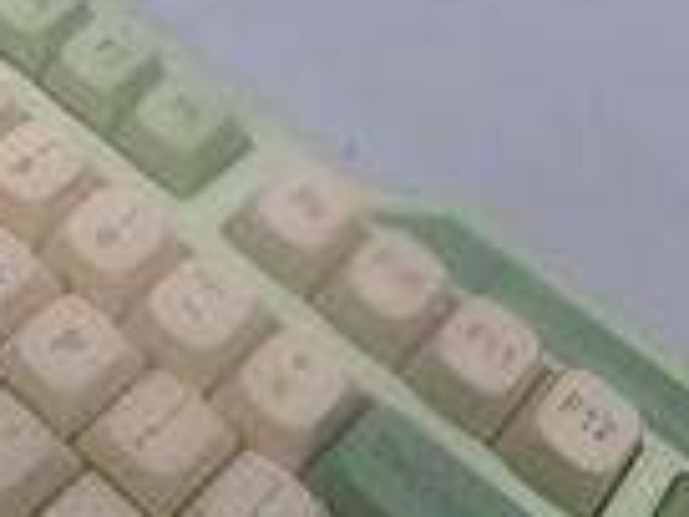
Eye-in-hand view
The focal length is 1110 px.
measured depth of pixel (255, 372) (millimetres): 168
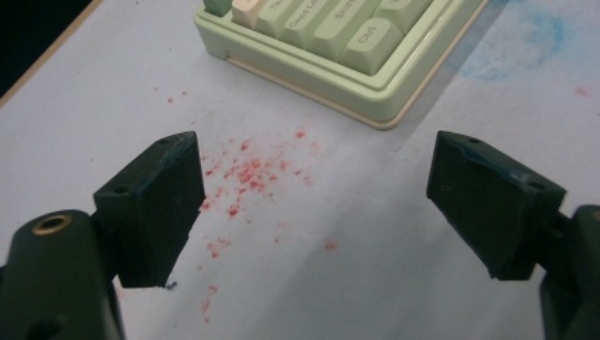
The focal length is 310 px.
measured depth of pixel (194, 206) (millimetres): 98
